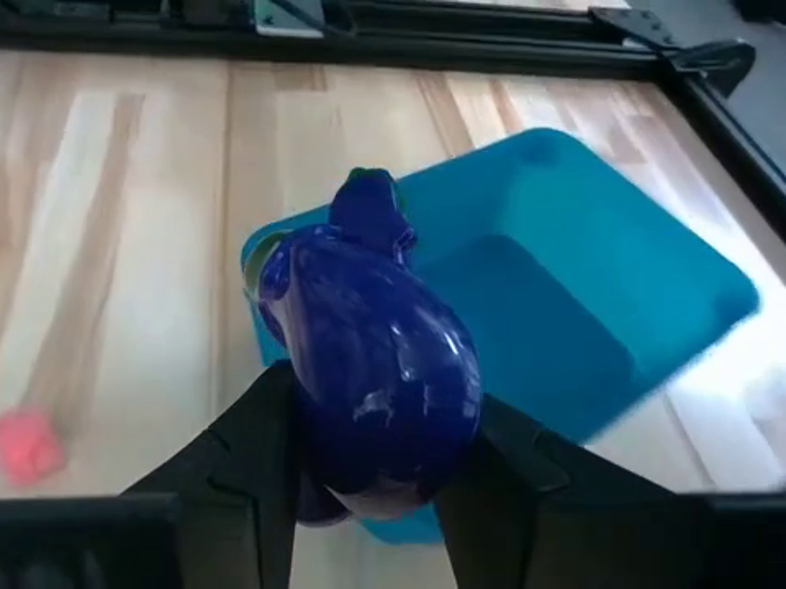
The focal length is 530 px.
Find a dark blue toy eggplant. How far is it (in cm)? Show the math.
Location: (375, 350)
Opposite edges: (292, 362), (462, 325)
Apparent size = sqrt((462 - 292)**2 + (362 - 325)**2) = 174 px
Actual size ~ 2.7 cm
Distance = focal length * actual size / apparent size = 530 * 2.7 / 174 = 8.2 cm
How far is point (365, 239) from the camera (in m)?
0.098
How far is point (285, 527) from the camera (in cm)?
7.9
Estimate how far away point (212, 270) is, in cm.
27.2
